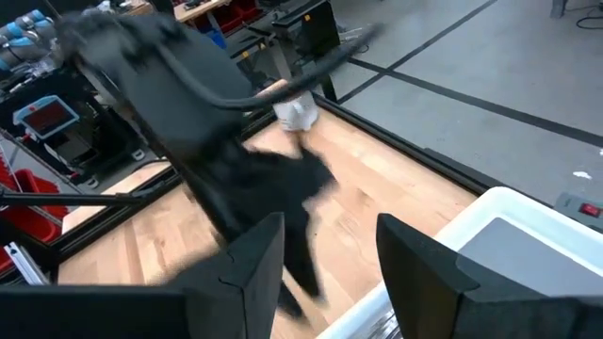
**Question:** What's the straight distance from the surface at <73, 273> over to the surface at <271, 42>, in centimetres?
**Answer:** Close to 233.4 cm.

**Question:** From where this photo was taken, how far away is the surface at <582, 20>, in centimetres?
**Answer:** Roughly 208.7 cm.

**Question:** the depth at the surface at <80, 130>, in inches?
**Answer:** The camera is 96.8 in from the surface at <80, 130>.

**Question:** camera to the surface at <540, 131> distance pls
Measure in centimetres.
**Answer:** I'd estimate 155.2 cm.

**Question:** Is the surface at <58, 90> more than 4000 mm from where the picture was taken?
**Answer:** no

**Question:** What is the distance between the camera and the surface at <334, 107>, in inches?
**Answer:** Close to 29.4 in.

